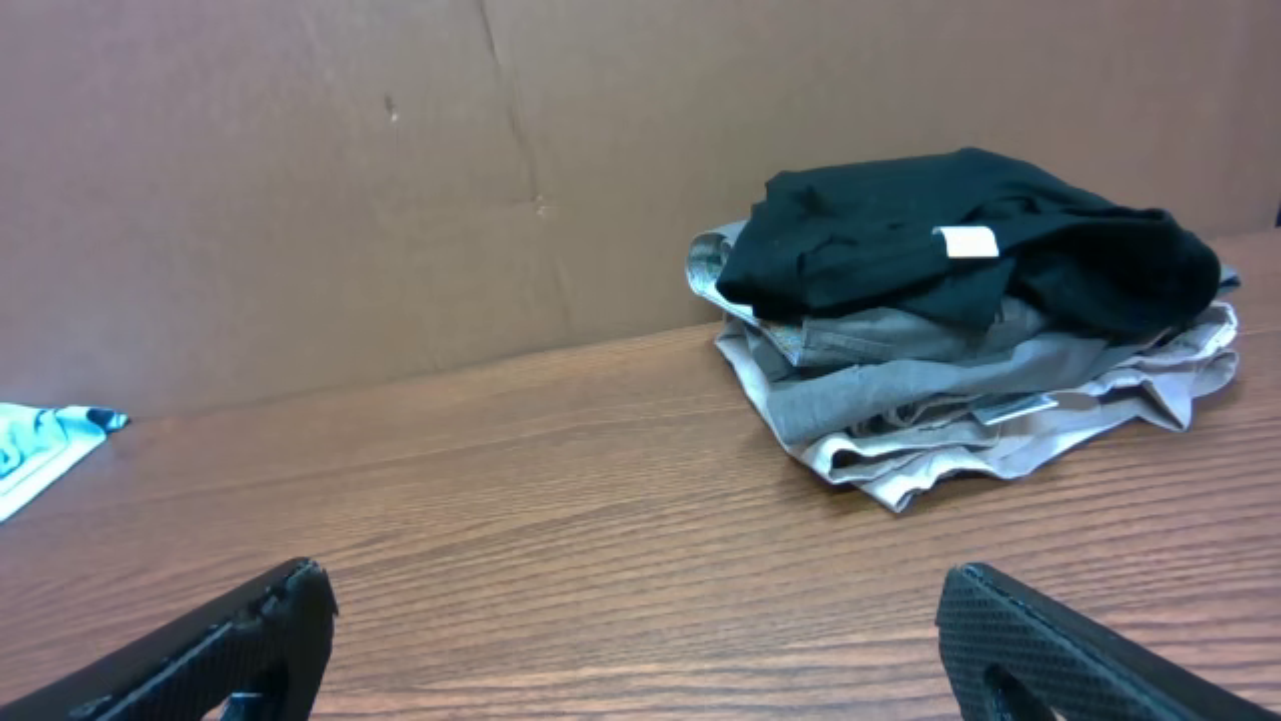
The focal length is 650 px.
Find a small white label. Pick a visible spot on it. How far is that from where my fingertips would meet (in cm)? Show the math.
Where the fingertips would meet: pixel (633, 596), depth ≈ 9.5 cm
Small white label: pixel (971, 239), depth ≈ 35.7 cm
Forward = object depth - fingertip depth = 35.7 - 9.5 = 26.2 cm
Right of the fingertips ≈ 18.6 cm
Down from the fingertips ≈ -10.0 cm
Distance = sqrt(forward^2 + right^2 + down^2) = sqrt(26.2^2 + 18.6^2 + (-10.0)^2) = 33.7 cm
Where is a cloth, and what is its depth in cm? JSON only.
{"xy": [51, 439], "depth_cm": 66.7}
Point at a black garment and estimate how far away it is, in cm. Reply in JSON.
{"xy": [837, 253], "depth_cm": 36.8}
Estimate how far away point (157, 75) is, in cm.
54.2
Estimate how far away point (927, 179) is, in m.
0.45
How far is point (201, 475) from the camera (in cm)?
56.3
